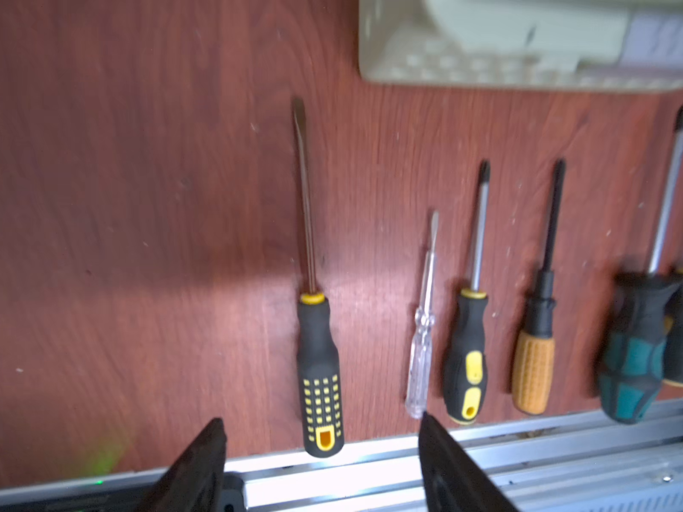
**Question:** Between pixel (57, 184) and pixel (478, 306), which is at greater depth?
**Answer:** pixel (478, 306)

**Question:** Depth reading at pixel (398, 353) (centimetres)?
**Answer:** about 19.9 cm

**Question:** In terms of distance from the camera, by what margin does pixel (666, 189) exceed the black-and-yellow dotted screwdriver @ (318, 354) (centimetres)?
**Answer:** about 4.4 cm

**Question:** In this picture, how far from the camera is pixel (37, 496) (centimetres)?
**Answer:** about 16.5 cm

**Question:** How far away from the viewer does pixel (107, 235) sit (centimetres)?
**Answer:** about 14.4 cm

**Question:** Work out how far pixel (32, 82) is from the camera's viewpoint. Answer in centimetres.
**Answer:** about 12.4 cm

**Question:** How distant is pixel (666, 189) from the black-and-yellow dotted screwdriver @ (318, 354) (centimetres)?
**Answer:** about 25.7 cm

